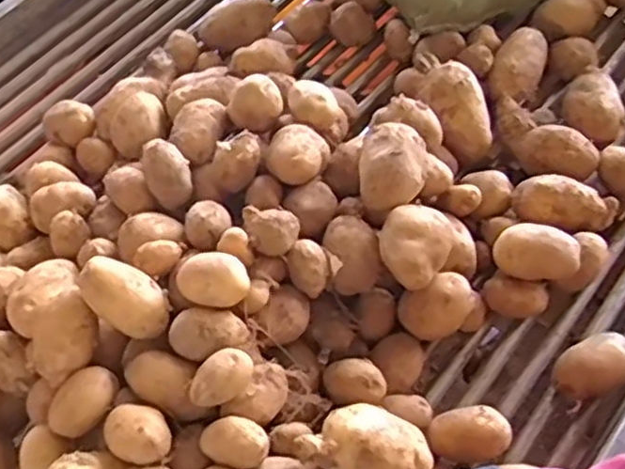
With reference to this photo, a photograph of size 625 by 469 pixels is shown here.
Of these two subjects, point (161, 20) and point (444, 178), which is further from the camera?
point (161, 20)

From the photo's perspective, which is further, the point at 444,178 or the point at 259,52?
the point at 259,52

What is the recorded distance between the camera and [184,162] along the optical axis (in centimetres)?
78.6

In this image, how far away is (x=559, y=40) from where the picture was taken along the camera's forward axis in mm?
995

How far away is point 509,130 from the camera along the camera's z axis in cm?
88.1

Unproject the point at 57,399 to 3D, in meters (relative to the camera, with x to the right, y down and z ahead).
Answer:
(-0.233, 0.151, 0.660)

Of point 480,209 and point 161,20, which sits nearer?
point 480,209

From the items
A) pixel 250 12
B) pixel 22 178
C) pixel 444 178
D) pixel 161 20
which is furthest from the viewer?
pixel 161 20

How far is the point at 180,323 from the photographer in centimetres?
65.3

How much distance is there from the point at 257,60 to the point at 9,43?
407 millimetres

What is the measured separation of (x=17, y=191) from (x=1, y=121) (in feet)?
0.856

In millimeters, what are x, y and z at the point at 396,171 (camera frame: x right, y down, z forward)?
(87, -65, 747)

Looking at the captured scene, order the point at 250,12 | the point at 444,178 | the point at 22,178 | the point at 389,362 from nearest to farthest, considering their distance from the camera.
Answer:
the point at 389,362
the point at 444,178
the point at 22,178
the point at 250,12

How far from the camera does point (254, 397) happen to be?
2.138 ft

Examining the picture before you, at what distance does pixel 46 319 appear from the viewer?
2.159 ft

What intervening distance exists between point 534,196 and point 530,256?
8.3 centimetres

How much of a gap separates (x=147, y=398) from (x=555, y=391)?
40.8 cm

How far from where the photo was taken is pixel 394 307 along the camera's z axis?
30.20 inches

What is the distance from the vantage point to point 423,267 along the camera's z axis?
0.706 m

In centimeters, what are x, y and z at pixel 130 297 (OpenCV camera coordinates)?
(-16.6, 5.7, 65.6)

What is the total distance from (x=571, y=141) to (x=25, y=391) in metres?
0.651

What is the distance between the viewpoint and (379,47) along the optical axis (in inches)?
41.48

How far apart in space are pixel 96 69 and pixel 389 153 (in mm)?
636
